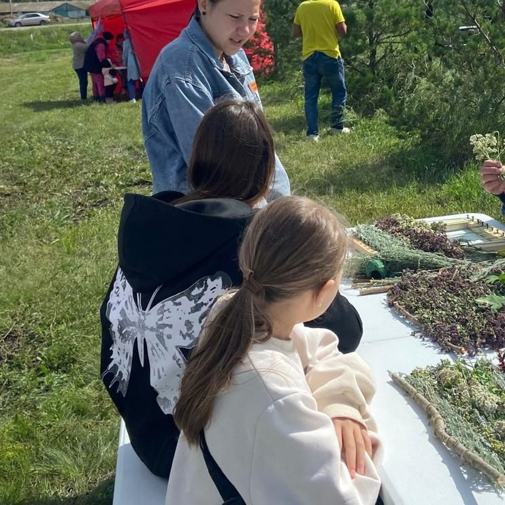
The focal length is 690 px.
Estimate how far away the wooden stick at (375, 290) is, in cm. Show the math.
Endpoints: (359, 292), (392, 287)
True span ≈ 11.6 cm
Apparent span = √((392 − 359)² + (292 − 287)²) = 33 px
Depth = focal length × true span ÷ apparent span = 690 × 11.6 ÷ 33 = 242.5 cm
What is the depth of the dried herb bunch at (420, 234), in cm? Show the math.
Endpoints: (375, 225), (464, 251)
True span ≈ 36.8 cm
Apparent span = √((464 − 375)² + (251 − 225)²) = 93 px
Depth = focal length × true span ÷ apparent span = 690 × 36.8 ÷ 93 = 273.0 cm
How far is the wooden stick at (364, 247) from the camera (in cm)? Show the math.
Endpoints: (350, 238), (376, 253)
True span ≈ 11.8 cm
Apparent span = √((376 − 350)² + (253 − 238)²) = 30 px
Depth = focal length × true span ÷ apparent span = 690 × 11.8 ÷ 30 = 271.4 cm
